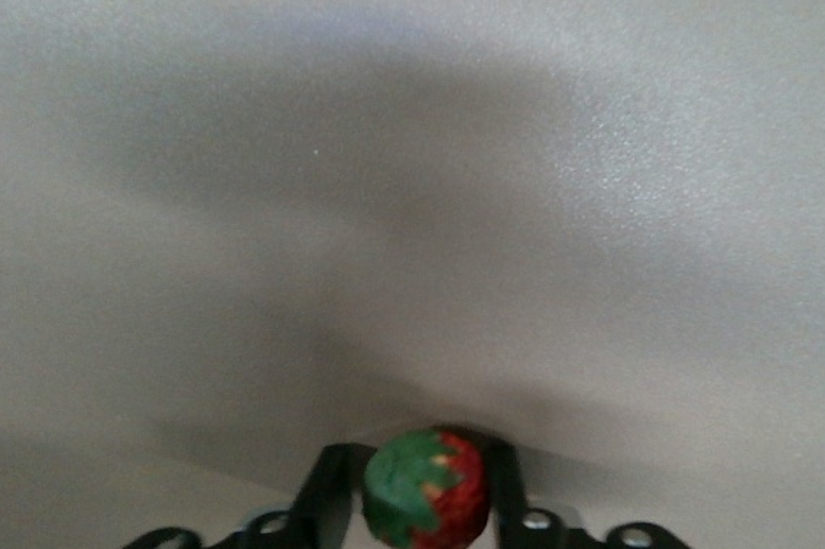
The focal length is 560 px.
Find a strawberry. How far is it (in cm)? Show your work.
Pixel: (426, 494)
Opposite edges: (363, 496), (487, 496)
Size in pixels = 487 - 363 = 124 px
Physical size ≈ 2.8 cm
Distance from the camera = focal length · physical size / size in pixels = 560 · 2.8 / 124 = 12.6 cm
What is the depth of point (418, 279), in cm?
13.8
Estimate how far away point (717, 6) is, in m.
0.12
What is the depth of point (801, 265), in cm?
13.4
